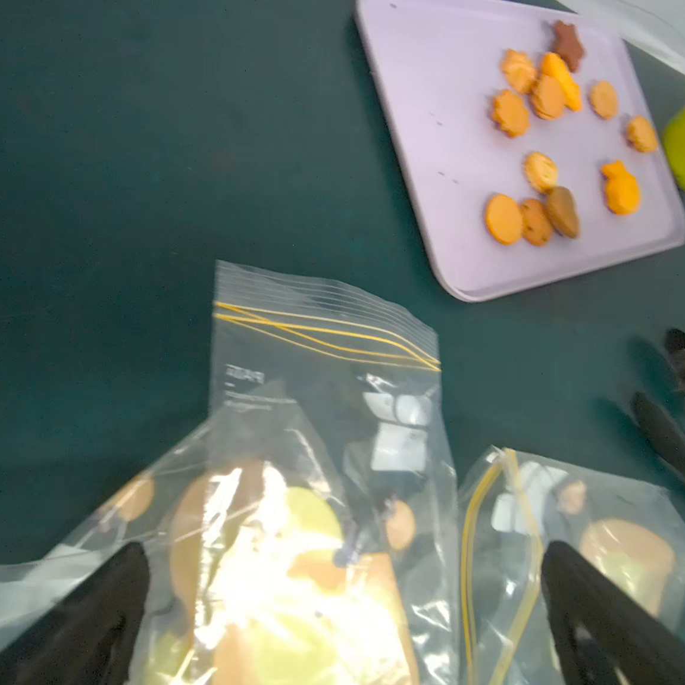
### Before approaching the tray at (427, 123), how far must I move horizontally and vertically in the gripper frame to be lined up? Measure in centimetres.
It's 7.2 cm right and 9.1 cm up.

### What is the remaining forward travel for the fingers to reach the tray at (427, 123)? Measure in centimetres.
I'd say 32.5 cm.

